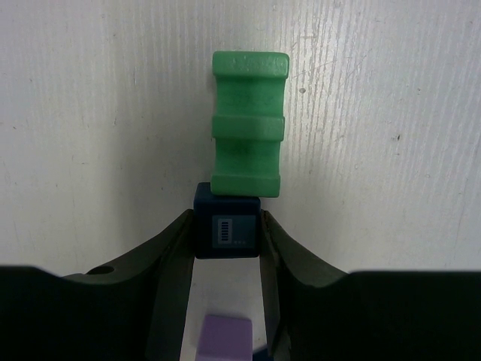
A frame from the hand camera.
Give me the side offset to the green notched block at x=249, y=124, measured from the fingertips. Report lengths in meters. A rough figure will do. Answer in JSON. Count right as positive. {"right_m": 0.01}
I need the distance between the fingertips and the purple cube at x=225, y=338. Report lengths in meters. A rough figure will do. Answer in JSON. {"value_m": 0.07}
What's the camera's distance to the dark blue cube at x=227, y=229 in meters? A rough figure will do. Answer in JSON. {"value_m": 0.13}
